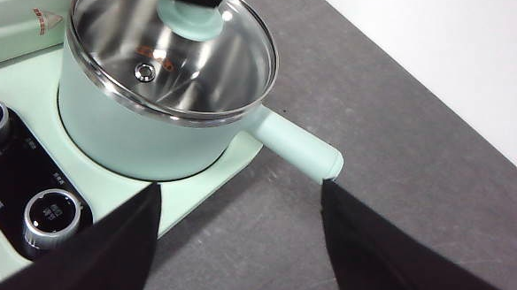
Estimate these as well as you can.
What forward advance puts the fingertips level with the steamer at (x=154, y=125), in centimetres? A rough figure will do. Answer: The approach depth from the fingertips to the steamer at (x=154, y=125) is about 13 cm.
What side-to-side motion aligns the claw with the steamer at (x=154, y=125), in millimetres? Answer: Lining my fingers up with the steamer at (x=154, y=125) takes a sideways move of 57 mm to the left.
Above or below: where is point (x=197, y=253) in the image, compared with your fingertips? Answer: Point (x=197, y=253) appears below the fingertips in the image.
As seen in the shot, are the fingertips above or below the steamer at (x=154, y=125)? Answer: The fingertips appear below the steamer at (x=154, y=125) in the shot.
